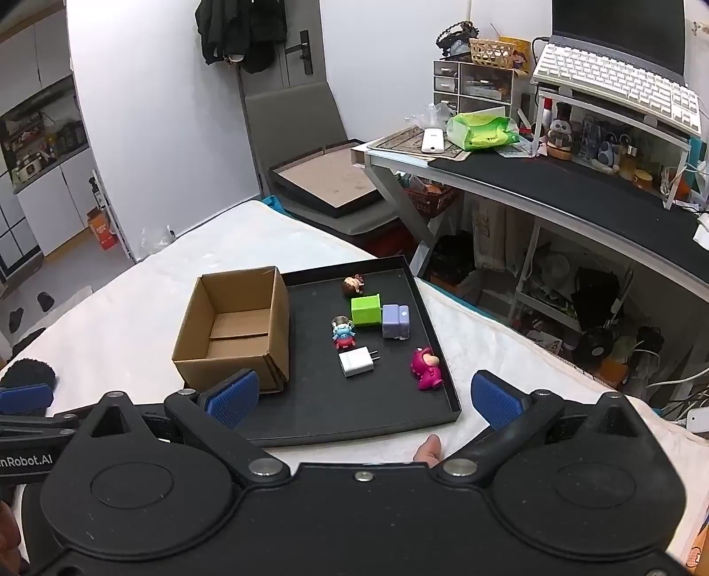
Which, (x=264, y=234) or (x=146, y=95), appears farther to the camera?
(x=146, y=95)

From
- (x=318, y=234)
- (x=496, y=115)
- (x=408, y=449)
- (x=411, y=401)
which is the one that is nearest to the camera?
(x=408, y=449)

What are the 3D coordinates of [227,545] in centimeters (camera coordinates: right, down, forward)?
(-2.0, 3.8, 3.5)

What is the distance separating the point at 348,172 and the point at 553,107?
671mm

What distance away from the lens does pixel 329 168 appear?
104.8cm

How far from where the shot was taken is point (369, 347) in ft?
1.703

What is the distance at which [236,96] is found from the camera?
1.515 metres

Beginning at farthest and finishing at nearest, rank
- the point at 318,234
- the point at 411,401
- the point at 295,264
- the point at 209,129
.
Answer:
the point at 209,129 > the point at 318,234 > the point at 295,264 > the point at 411,401

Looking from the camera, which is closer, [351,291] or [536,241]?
[351,291]

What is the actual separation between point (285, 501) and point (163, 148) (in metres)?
1.836

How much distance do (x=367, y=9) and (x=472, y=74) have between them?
0.512 metres

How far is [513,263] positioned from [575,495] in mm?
852

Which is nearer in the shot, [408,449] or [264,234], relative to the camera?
[408,449]

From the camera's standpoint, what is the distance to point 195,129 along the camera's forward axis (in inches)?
56.88

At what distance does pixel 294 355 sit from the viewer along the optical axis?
516 mm

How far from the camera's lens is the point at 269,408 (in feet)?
1.457

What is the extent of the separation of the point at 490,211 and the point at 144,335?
2.793 ft

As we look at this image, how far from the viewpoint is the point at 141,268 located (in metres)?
0.761

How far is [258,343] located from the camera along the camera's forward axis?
52.7 cm

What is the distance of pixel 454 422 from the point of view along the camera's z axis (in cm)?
41.0

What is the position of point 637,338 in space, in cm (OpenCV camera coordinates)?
(65.1, 11.3, 58.4)

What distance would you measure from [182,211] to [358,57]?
1.241 m

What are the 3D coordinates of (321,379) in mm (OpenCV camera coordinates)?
(-65, 131, 479)
